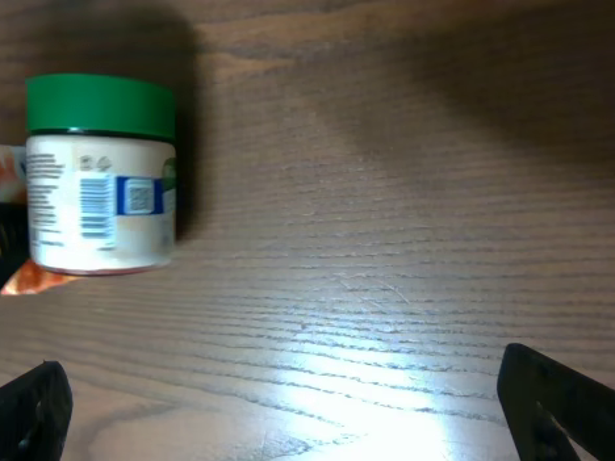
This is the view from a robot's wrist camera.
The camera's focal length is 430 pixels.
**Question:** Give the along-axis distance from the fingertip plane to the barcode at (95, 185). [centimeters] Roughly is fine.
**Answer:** approx. 10 centimeters

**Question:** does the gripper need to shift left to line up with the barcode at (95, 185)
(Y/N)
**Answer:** Y

